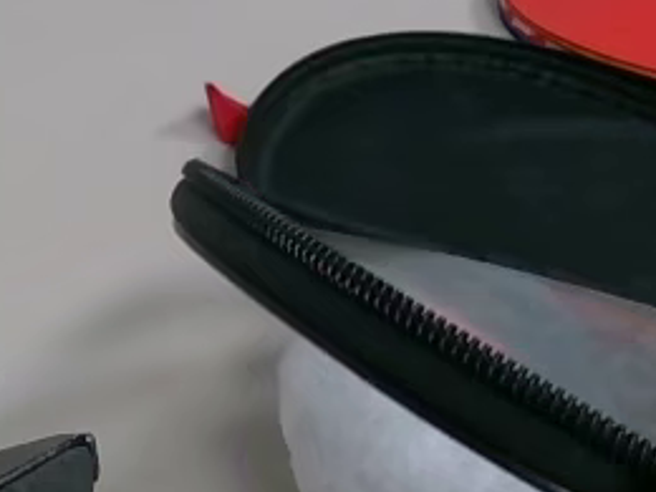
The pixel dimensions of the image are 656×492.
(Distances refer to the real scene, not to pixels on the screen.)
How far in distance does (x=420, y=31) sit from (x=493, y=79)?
3.1cm

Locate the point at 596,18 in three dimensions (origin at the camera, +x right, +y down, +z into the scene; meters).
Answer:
(0.105, -0.088, 0.397)

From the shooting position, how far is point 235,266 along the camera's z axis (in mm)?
120

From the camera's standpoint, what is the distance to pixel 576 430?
0.347 ft

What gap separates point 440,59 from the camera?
0.35m

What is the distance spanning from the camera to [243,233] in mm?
119

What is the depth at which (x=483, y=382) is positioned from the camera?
0.11m

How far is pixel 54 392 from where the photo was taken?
22.6 cm

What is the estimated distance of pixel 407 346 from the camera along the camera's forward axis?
0.11 meters

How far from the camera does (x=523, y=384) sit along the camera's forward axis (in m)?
0.11

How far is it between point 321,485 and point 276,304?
0.06 metres

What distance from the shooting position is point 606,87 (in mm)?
354

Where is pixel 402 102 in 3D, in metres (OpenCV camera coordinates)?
(0.025, -0.047, 0.336)

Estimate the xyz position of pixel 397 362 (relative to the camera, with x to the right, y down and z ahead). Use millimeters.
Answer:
(8, 13, 110)
